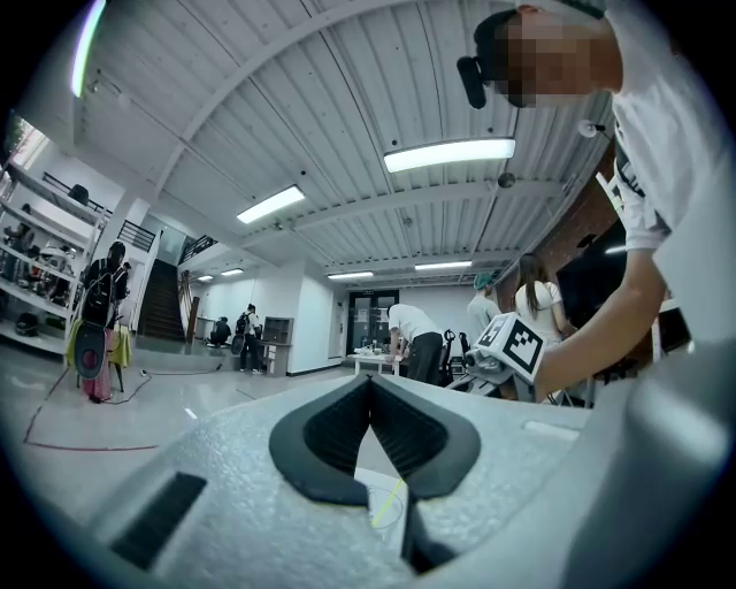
**Question:** How much larger is the depth of the point at (483, 214) than that of the point at (419, 344)?
[a] 0.6 m
[b] 1.2 m
**Answer:** [a]

**Question:** What's the distance to the point at (412, 238) from the camera position?
[a] 3.4 m
[b] 7.2 m
**Answer:** [a]

**Question:** Measure how far the point at (483, 214) and the point at (395, 212) are from each other.
[a] 1.5 m
[b] 2.8 m
**Answer:** [a]

**Question:** How much farther from the viewer is the point at (299, 235) than the point at (349, 153)?
[a] 0.7 m
[b] 0.3 m
[c] 0.2 m
[d] 1.5 m
**Answer:** [d]

**Question:** Say the depth of the point at (395, 212).
[a] 1.3 m
[b] 2.7 m
**Answer:** [b]

**Question:** Determine the distance from the point at (412, 238) to the point at (299, 235).
[a] 2.3 m
[b] 1.2 m
[c] 0.3 m
[d] 0.6 m
**Answer:** [a]

